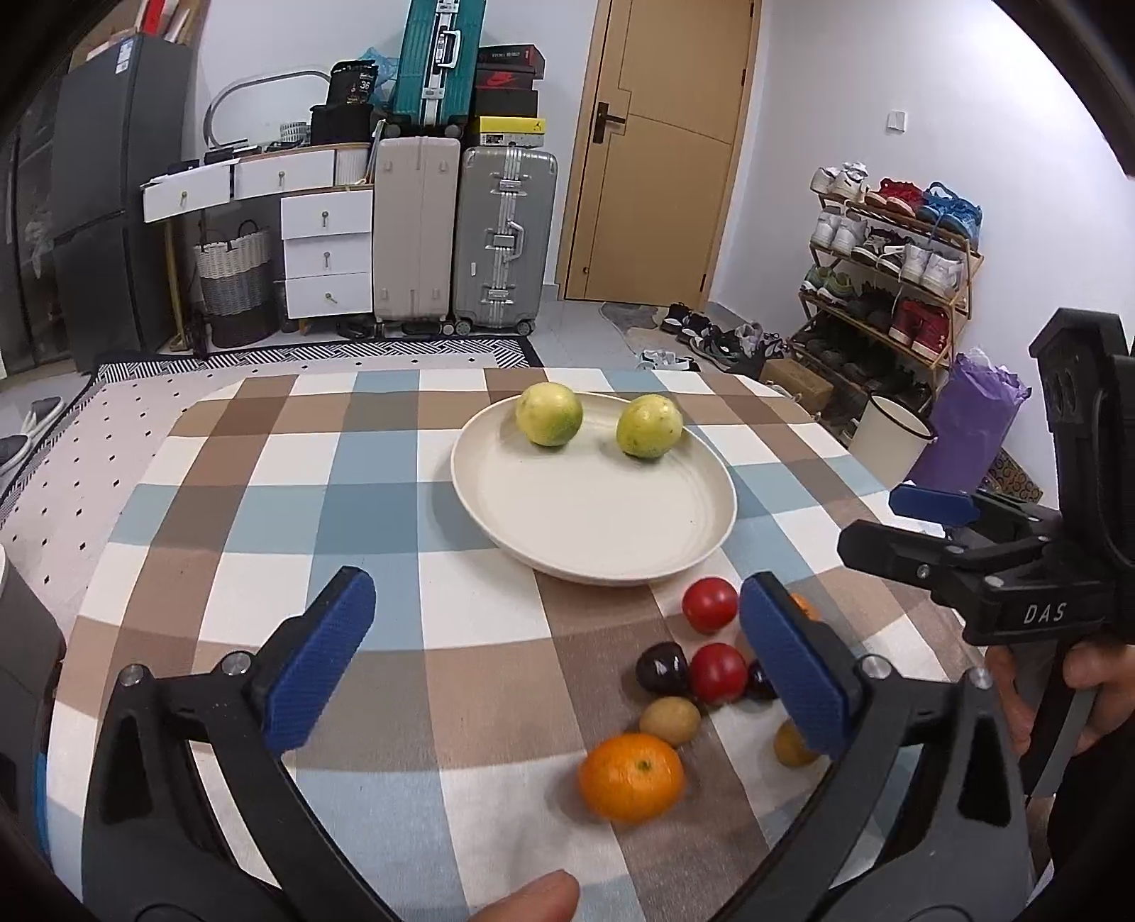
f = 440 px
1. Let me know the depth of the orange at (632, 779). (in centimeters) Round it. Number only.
12
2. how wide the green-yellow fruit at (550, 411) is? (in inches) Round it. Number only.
2
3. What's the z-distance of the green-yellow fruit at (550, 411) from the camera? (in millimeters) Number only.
318
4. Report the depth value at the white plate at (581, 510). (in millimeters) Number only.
291
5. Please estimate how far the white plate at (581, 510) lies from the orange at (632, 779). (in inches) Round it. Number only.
7
